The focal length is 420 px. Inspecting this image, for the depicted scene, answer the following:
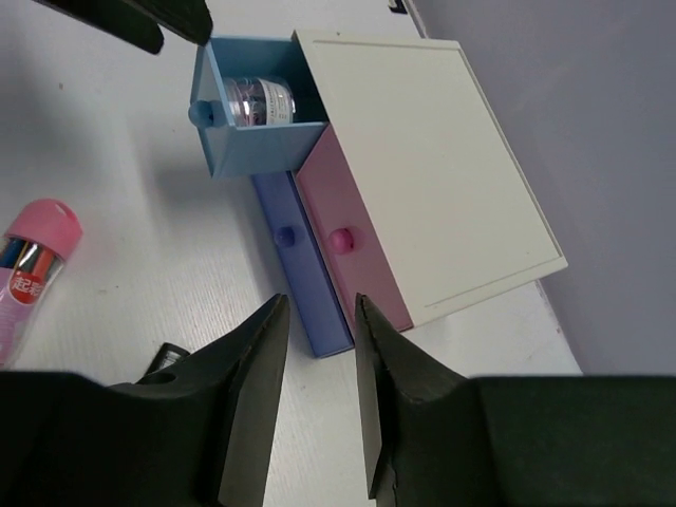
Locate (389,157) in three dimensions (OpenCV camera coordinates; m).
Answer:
(0.036, -0.073, 0.297)

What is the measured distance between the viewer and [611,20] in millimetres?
451

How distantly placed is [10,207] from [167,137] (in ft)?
0.475

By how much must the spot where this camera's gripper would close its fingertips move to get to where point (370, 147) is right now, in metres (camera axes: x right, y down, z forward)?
(0.029, -0.096, 0.143)

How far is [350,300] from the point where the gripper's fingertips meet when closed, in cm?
17.4

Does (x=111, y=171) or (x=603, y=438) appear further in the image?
(x=111, y=171)

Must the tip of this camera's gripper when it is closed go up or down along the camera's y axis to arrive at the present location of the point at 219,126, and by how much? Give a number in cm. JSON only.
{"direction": "up", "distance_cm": 10.7}

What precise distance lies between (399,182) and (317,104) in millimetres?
93

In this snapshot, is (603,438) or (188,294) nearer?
(603,438)

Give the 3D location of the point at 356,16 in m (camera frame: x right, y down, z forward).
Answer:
(0.026, -0.350, 0.590)

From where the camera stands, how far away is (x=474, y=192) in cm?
32.1

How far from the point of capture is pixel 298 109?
1.029ft

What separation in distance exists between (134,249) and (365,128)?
221mm

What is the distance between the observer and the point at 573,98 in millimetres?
502

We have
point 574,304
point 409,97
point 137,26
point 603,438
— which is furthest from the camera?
point 574,304

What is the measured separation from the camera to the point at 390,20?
621mm

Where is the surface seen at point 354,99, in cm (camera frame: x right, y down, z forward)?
(1.2, -11.7, 30.2)

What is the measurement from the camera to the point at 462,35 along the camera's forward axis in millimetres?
619

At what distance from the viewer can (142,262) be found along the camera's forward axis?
0.354 metres

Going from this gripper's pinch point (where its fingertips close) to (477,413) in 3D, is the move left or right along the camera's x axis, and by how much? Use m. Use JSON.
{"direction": "right", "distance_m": 0.018}

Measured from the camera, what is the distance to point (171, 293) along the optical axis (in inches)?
14.00

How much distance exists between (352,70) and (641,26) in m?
0.344

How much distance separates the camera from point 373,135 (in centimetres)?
29.7

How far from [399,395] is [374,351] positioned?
0.098ft

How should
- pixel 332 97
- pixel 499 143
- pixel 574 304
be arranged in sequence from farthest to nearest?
pixel 574 304 → pixel 499 143 → pixel 332 97

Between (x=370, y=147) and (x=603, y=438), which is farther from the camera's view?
(x=370, y=147)

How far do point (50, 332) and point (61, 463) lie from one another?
339mm
